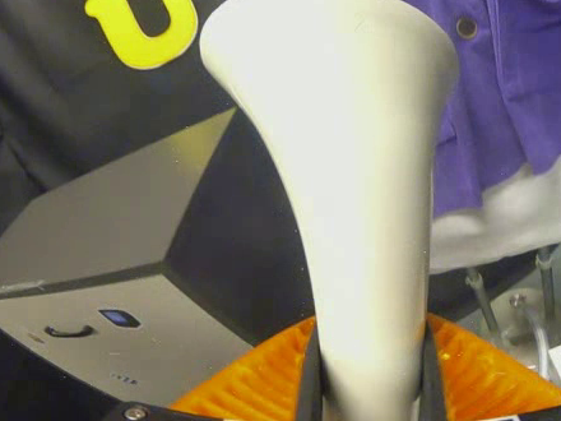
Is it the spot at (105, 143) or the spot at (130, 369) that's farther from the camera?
spot at (105, 143)

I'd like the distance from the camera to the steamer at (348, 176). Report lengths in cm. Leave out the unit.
11.6

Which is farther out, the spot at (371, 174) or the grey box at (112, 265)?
grey box at (112, 265)

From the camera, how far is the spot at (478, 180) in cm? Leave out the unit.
40.6

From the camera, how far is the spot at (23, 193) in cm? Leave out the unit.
110.2

